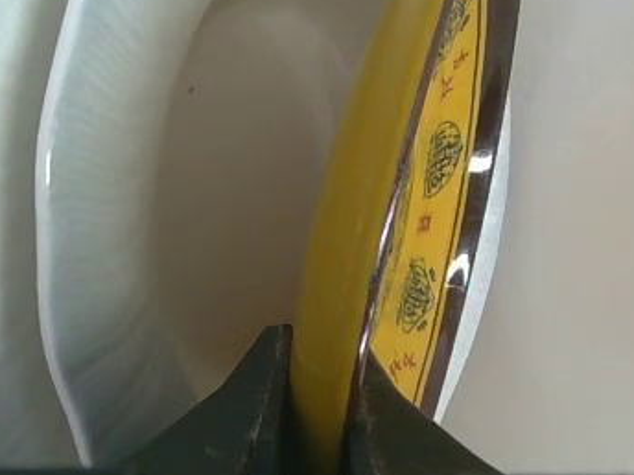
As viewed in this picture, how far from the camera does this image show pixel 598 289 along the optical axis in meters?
0.24

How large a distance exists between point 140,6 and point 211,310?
0.236 feet

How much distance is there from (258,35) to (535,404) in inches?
6.45

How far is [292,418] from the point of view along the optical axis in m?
0.11

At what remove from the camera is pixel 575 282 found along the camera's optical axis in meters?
0.24

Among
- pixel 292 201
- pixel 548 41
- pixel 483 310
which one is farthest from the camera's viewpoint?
pixel 483 310

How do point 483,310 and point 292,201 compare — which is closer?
point 292,201

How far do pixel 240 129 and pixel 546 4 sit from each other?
12.0 cm

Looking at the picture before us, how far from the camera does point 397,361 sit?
0.651ft

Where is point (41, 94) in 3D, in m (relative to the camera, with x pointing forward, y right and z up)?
(0.101, -0.038, 0.020)

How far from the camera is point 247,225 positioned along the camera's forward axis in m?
0.17

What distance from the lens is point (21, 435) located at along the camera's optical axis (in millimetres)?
107

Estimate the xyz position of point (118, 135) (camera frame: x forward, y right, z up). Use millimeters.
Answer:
(110, -30, 15)

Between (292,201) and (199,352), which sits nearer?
(199,352)

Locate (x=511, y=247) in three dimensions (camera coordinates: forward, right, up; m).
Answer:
(0.255, 0.069, -0.004)

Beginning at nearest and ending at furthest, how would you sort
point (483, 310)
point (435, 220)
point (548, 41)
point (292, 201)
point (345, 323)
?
point (345, 323)
point (292, 201)
point (435, 220)
point (548, 41)
point (483, 310)

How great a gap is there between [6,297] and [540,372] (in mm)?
198

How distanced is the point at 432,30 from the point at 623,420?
0.18 m

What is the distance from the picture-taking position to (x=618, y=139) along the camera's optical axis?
8.95 inches

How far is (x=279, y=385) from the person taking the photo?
0.11 metres

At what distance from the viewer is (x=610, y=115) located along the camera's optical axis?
227 millimetres

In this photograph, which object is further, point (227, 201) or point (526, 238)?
point (526, 238)
